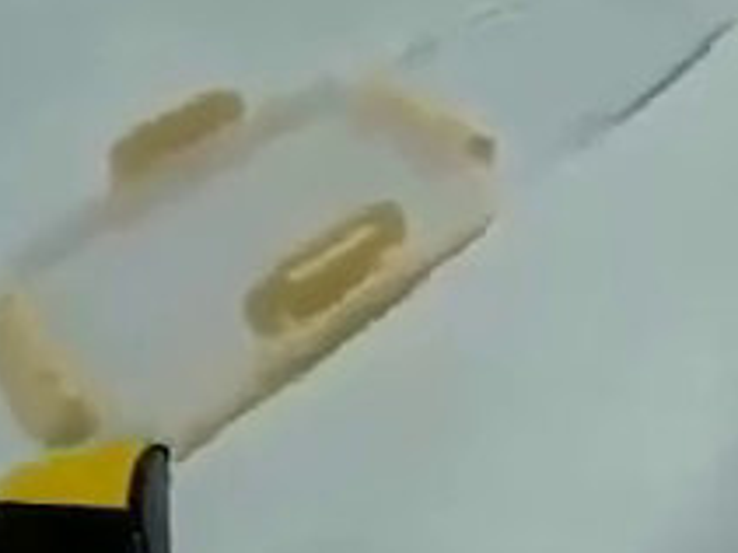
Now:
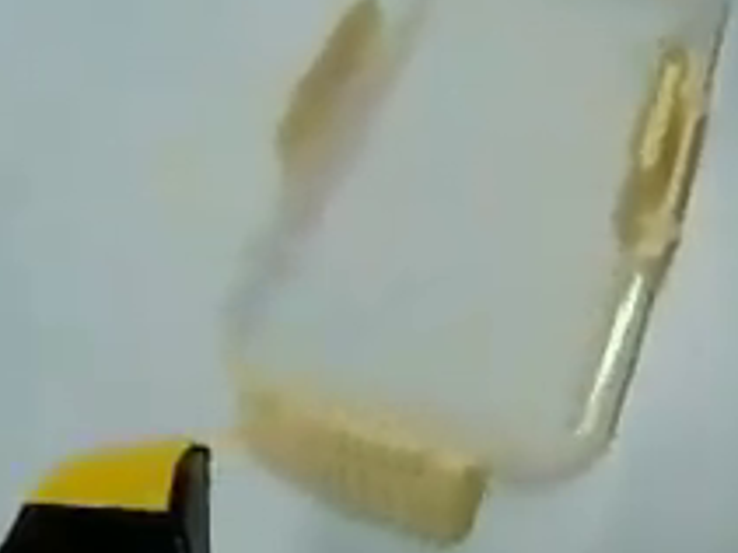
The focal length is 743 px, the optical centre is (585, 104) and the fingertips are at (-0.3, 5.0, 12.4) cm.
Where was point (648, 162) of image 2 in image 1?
[294, 277]
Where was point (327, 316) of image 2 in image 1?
[74, 287]
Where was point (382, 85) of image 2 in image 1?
[216, 161]
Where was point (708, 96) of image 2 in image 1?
[422, 275]
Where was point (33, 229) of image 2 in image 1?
out of view
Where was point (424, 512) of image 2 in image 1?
[45, 423]
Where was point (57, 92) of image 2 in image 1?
[31, 56]
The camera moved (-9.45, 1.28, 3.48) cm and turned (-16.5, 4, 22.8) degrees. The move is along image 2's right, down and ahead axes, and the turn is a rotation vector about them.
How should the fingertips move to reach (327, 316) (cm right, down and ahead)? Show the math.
Match in image 1: (74, 287)
Lens distortion: too large to triangulate
Depth by eye ≈ 18.0 cm
Right of the camera ≈ -6.7 cm
Down from the camera ≈ 5.5 cm
Offset = (right, down, depth) − fingertips = (-6.7, 5.5, 18.0) − (-0.3, 5.0, 12.4) = (-6.4, 0.5, 5.6) cm
Would the fingertips close on that exact spot? no
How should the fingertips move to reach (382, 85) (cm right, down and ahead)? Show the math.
Match in image 1: (216, 161)
Lens distortion: too large to triangulate
Depth by eye ≈ 23.1 cm
Right of the camera ≈ -6.5 cm
Down from the camera ≈ -0.6 cm
Offset = (right, down, depth) − fingertips = (-6.5, -0.6, 23.1) − (-0.3, 5.0, 12.4) = (-6.2, -5.6, 10.7) cm
Would the fingertips close on that exact spot? no
